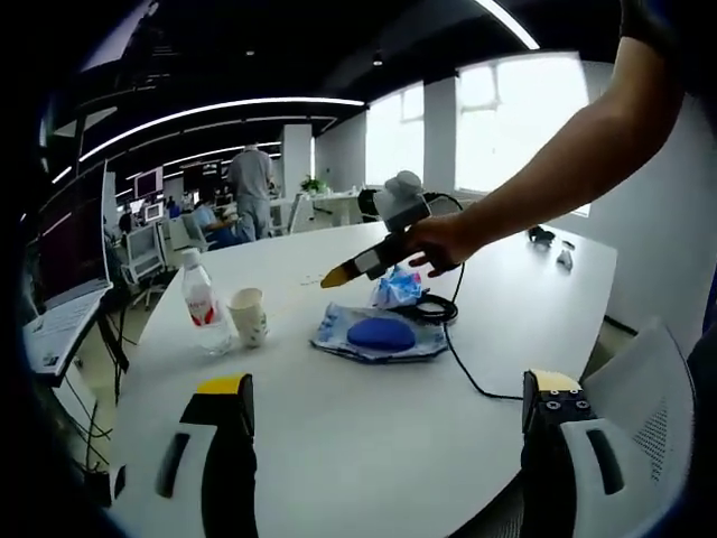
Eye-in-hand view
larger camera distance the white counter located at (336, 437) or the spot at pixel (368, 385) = spot at pixel (368, 385)
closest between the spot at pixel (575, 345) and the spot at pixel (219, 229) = spot at pixel (575, 345)
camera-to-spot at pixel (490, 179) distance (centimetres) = 245.3
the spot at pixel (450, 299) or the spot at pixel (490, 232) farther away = spot at pixel (450, 299)
